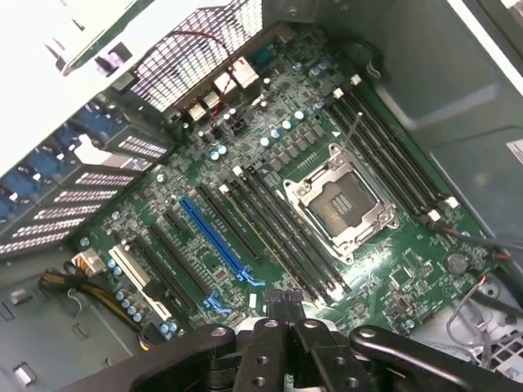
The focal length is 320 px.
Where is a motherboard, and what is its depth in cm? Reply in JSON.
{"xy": [300, 188], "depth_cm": 30.6}
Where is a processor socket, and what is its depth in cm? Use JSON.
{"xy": [338, 199], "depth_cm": 31.1}
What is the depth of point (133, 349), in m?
0.30
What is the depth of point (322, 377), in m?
0.08
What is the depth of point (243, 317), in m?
0.32
